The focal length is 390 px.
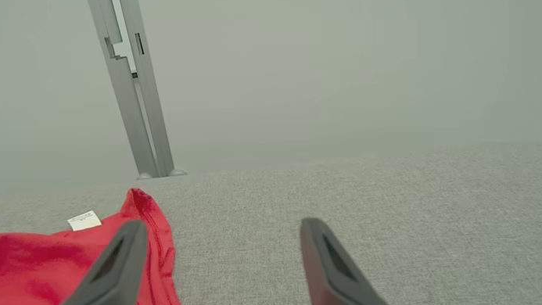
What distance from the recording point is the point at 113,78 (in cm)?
67.7

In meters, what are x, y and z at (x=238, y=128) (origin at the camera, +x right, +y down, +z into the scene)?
(-0.061, -0.043, 0.728)

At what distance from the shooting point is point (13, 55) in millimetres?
646

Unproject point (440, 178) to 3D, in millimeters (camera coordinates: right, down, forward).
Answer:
(156, 26, 388)

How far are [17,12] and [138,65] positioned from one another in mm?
219

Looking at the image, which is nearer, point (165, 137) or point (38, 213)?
point (38, 213)

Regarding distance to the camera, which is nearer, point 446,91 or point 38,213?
point 38,213

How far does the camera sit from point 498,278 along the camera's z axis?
26.1 cm

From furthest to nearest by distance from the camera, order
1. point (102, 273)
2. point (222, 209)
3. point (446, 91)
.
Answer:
point (446, 91), point (222, 209), point (102, 273)

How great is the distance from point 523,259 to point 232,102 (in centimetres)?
51.8

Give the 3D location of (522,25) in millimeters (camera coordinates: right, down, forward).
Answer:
(392, -197, 694)

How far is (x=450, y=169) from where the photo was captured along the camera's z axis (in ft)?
1.338

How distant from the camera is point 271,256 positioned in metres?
0.286

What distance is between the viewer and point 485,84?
727 mm

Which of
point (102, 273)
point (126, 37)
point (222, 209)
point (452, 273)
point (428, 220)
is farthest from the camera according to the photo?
point (126, 37)

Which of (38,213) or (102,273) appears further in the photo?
(38,213)

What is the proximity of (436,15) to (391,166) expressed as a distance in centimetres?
36.6

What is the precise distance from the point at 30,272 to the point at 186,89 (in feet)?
1.582

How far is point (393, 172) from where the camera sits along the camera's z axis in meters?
0.407

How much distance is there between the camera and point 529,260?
0.275m

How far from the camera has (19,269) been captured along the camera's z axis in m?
0.259

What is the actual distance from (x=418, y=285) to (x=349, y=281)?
7.71 inches

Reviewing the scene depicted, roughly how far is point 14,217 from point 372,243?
35.6cm
